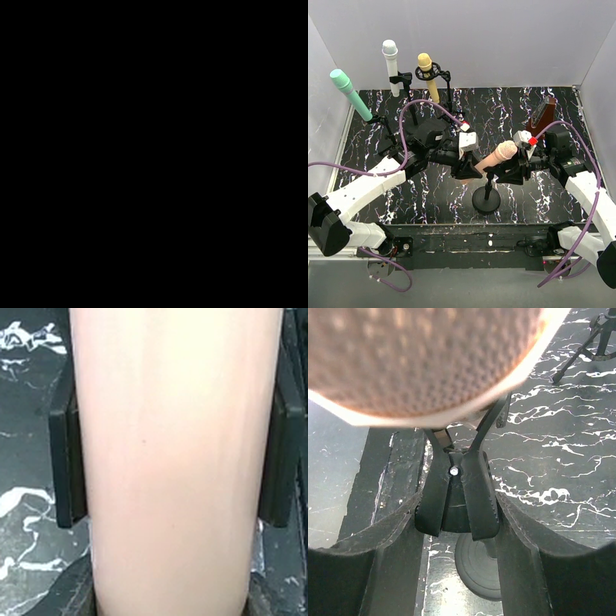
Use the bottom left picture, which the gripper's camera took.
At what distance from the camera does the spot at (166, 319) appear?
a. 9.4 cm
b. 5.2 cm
a
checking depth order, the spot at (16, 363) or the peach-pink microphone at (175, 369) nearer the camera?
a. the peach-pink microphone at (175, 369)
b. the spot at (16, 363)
a
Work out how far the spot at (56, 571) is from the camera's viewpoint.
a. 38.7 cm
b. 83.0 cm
a
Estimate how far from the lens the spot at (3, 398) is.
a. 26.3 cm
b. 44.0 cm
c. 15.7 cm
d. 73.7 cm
b
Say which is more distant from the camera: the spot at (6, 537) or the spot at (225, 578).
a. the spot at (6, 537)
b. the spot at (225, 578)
a
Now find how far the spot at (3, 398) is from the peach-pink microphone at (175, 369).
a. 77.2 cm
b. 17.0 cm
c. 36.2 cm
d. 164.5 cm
c
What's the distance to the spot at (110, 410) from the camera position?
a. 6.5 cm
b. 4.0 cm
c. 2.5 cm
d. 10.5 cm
d
